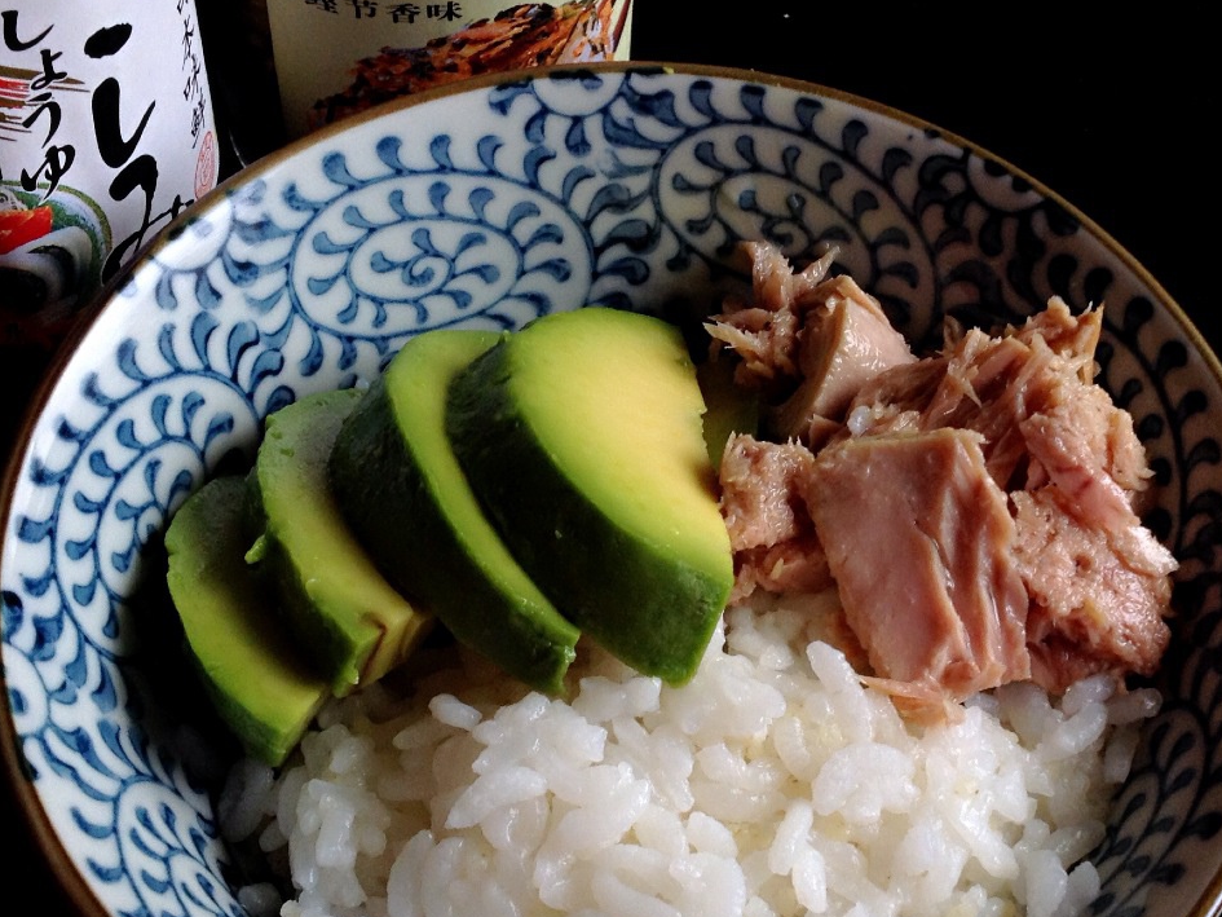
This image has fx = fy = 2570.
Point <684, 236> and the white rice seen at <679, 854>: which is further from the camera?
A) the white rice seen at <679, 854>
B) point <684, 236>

B) point <684, 236>

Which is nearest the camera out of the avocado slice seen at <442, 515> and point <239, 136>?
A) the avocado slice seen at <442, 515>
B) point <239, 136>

A) the avocado slice seen at <442, 515>

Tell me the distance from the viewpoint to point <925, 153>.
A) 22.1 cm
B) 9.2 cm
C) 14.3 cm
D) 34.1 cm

D) 34.1 cm

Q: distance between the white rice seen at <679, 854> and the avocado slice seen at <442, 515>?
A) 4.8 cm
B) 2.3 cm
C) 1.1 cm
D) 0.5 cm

A) 4.8 cm

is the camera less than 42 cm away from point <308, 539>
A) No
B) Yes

B) Yes

